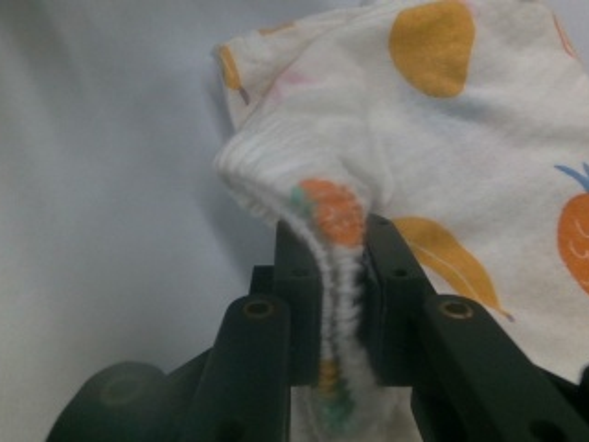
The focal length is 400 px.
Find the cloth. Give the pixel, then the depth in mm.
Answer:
(497, 139), 104 mm

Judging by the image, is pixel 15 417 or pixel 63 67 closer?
pixel 15 417

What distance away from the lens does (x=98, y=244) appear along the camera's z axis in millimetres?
113

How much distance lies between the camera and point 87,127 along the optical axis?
128 millimetres

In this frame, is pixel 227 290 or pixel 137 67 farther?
pixel 137 67

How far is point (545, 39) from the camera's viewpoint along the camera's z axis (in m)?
0.122

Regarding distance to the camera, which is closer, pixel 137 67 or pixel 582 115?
pixel 582 115

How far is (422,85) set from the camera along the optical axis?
104 millimetres

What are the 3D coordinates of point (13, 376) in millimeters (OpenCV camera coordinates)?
(-69, 38, 98)

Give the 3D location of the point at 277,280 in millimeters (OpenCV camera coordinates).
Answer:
(-3, 11, 74)

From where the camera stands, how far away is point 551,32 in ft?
0.406

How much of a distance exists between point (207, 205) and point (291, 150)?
0.040m

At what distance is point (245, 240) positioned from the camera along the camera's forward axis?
4.53 inches

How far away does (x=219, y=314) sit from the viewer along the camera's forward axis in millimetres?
108

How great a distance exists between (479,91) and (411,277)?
6.3cm

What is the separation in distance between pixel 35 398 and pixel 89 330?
1.9 cm

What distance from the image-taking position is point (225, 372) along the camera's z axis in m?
0.055
